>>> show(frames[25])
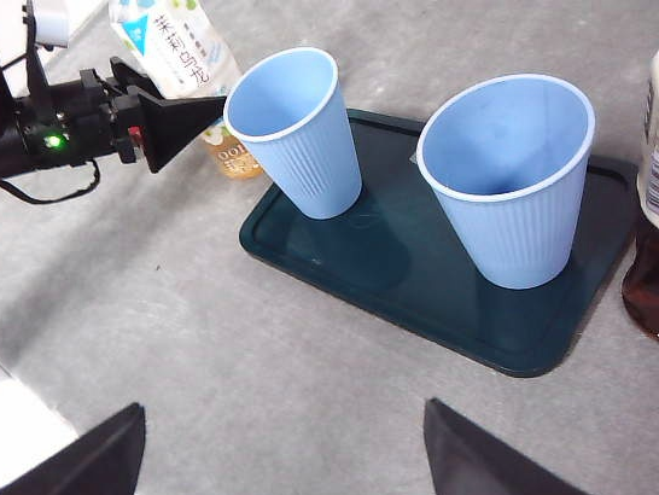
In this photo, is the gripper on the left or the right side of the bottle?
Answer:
left
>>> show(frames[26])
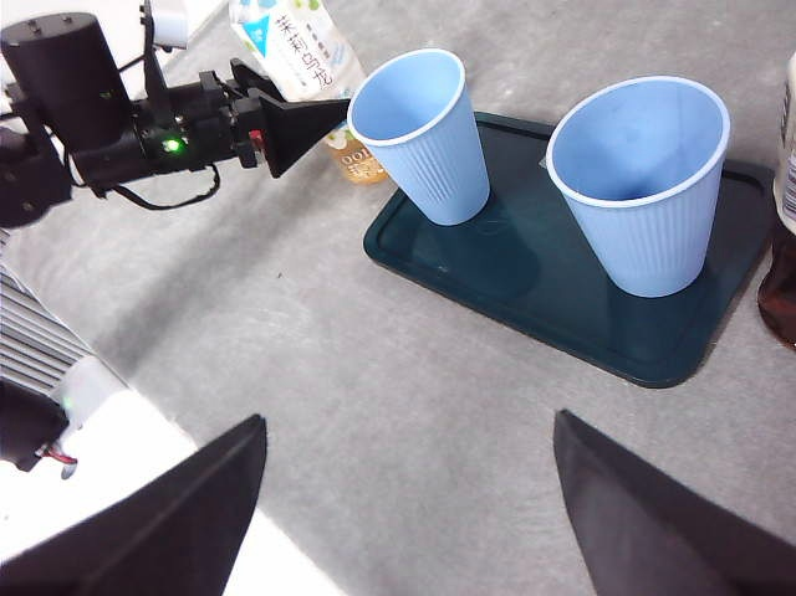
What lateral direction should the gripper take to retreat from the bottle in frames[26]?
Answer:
left
